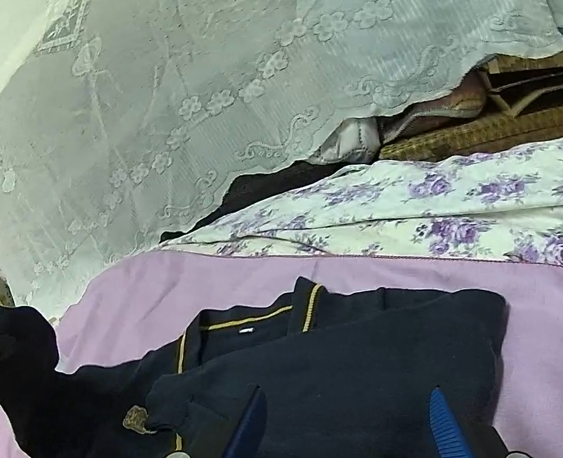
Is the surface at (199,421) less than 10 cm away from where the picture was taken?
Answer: no
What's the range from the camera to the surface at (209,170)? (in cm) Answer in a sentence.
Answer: It's roughly 64.3 cm from the lens.
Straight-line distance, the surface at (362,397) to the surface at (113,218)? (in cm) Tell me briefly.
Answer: Approximately 72.4 cm.
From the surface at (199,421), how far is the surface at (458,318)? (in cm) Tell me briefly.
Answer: approx 20.0 cm
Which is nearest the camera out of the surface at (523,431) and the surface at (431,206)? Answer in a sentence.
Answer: That would be the surface at (523,431).
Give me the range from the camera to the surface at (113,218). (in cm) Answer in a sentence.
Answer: The depth is 75.4 cm.
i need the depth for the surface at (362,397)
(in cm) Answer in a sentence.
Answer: I'd estimate 18.6 cm.
